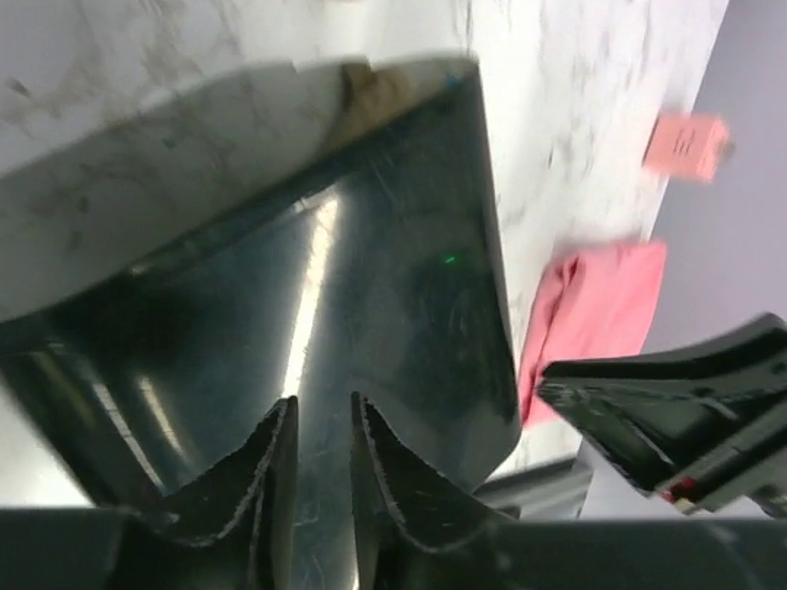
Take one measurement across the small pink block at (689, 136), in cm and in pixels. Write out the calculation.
Real span ≈ 6.7 cm
Edges: (683, 176), (693, 114)
Span in the image = √((693 - 683)² + (176 - 114)²) = 63 px
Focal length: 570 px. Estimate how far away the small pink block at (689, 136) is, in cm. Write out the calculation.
Depth = focal length × real span / span in the image = 570 × 6.7 / 63 = 60.6 cm
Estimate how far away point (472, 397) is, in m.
0.261
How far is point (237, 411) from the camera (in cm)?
18.4
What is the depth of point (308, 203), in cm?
17.9
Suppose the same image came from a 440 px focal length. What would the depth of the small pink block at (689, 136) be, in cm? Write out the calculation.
Depth = focal length × real span / span in the image = 440 × 6.7 / 63 = 46.8 cm
